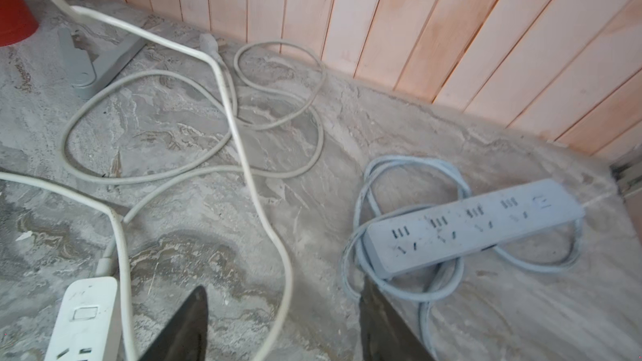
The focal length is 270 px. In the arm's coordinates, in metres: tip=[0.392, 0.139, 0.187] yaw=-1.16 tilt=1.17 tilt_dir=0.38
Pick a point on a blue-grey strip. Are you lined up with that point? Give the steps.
Blue-grey strip: pixel (473, 225)
Spot straight below the gripper: (274, 353)
Gap right in the image ≈ 0.189 m
Gap up in the image ≈ 0.092 m
Image right, in the arm's axes = (cos(yaw), sin(yaw)) = (cos(-1.16), sin(-1.16)) = (0.399, -0.917)
Image up, in the arm's axes = (-sin(yaw), cos(yaw)) = (0.917, 0.399)
Move = gap right * image right + gap up * image up = 0.189 * (0.399, -0.917) + 0.092 * (0.917, 0.399) = (0.160, -0.137) m
Target = tip + move = (0.392, 0.139) + (0.160, -0.137) = (0.552, 0.002) m
Length of the move = sqrt(0.160^2 + (-0.137)^2) = 0.211 m
Lined up (within 0.02 m)? 0.211 >= 0.02, so no
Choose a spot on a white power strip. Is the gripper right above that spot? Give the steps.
White power strip: pixel (82, 331)
Spot straight below the gripper: (274, 353)
Gap right in the image ≈ -0.147 m
Gap up in the image ≈ 0.008 m
Image right, in the arm's axes = (cos(yaw), sin(yaw)) = (cos(-1.16), sin(-1.16)) = (0.399, -0.917)
Image up, in the arm's axes = (-sin(yaw), cos(yaw)) = (0.917, 0.399)
Move = gap right * image right + gap up * image up = -0.147 * (0.399, -0.917) + 0.008 * (0.917, 0.399) = (-0.051, 0.138) m
Target = tip + move = (0.392, 0.139) + (-0.051, 0.138) = (0.341, 0.277) m
Length of the move = sqrt((-0.051)^2 + 0.138^2) = 0.147 m
Lined up (within 0.02 m)? 0.147 >= 0.02, so no
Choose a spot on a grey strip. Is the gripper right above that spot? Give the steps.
Grey strip: pixel (99, 62)
Spot straight below the gripper: (274, 353)
Gap right in the image ≈ -0.264 m
Gap up in the image ≈ 0.315 m
Image right, in the arm's axes = (cos(yaw), sin(yaw)) = (cos(-1.16), sin(-1.16)) = (0.399, -0.917)
Image up, in the arm's axes = (-sin(yaw), cos(yaw)) = (0.917, 0.399)
Move = gap right * image right + gap up * image up = -0.264 * (0.399, -0.917) + 0.315 * (0.917, 0.399) = (0.184, 0.368) m
Target = tip + move = (0.392, 0.139) + (0.184, 0.368) = (0.576, 0.507) m
Length of the move = sqrt(0.184^2 + 0.368^2) = 0.411 m
Lined up (within 0.02 m)? 0.411 >= 0.02, so no
